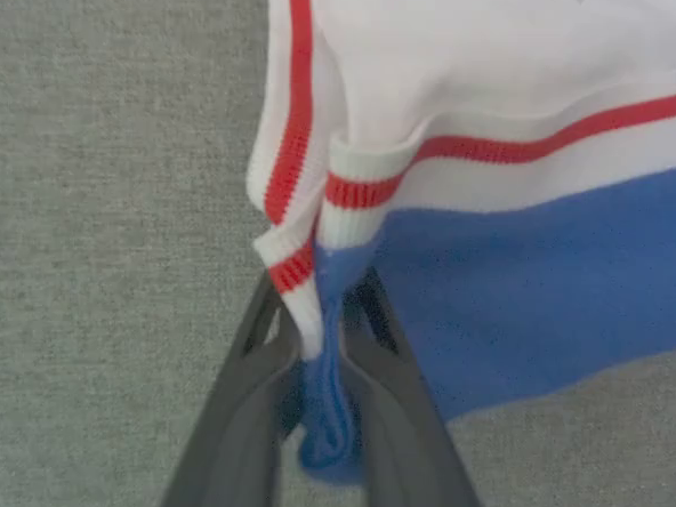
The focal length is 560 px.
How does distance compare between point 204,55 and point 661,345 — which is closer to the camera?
point 204,55

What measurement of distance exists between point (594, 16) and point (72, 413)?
0.15 meters

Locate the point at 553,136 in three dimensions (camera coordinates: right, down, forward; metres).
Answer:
(0.052, -0.028, 0.134)

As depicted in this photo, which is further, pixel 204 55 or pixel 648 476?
pixel 648 476

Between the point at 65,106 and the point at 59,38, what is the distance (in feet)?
0.05

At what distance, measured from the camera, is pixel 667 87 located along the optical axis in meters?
0.14

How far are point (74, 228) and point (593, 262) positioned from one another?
0.405ft

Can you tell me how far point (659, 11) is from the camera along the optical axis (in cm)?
13.6

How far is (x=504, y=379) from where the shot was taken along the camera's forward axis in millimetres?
142

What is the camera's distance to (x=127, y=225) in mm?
127

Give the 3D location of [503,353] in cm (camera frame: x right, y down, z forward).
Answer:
(4.0, 2.4, 14.0)

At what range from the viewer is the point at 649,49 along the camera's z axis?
137mm

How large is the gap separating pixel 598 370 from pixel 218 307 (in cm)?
9.6

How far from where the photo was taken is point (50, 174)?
0.12 metres

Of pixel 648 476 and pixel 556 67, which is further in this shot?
pixel 648 476

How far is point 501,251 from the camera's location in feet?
0.45

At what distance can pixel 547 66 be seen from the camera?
12.9cm

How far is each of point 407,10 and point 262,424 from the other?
9.7 centimetres

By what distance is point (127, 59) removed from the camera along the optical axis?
0.409ft

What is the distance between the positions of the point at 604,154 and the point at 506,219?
0.03 m

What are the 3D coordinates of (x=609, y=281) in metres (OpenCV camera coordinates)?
(0.068, 0.007, 0.142)
